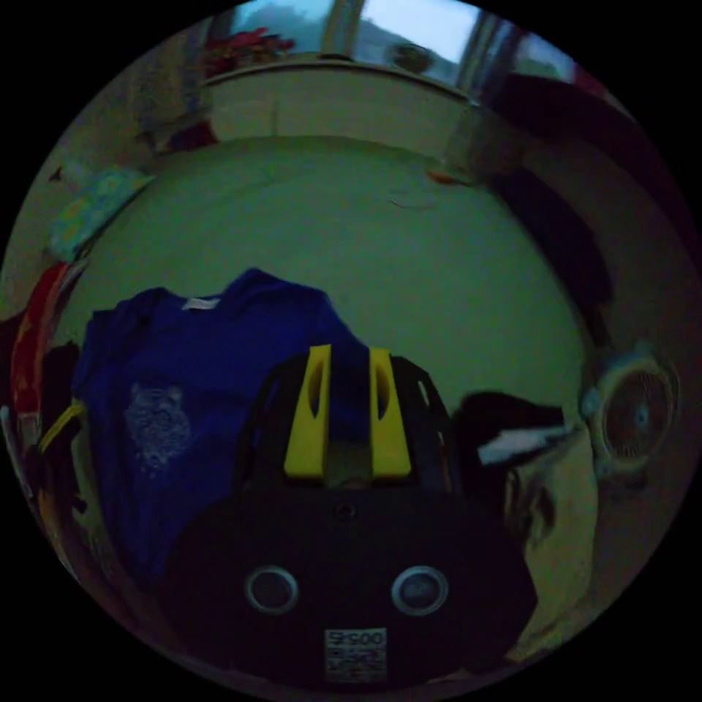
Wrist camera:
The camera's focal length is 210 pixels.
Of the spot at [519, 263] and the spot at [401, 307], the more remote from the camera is the spot at [519, 263].
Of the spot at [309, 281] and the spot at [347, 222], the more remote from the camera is the spot at [347, 222].
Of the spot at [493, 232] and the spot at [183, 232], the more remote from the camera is the spot at [493, 232].
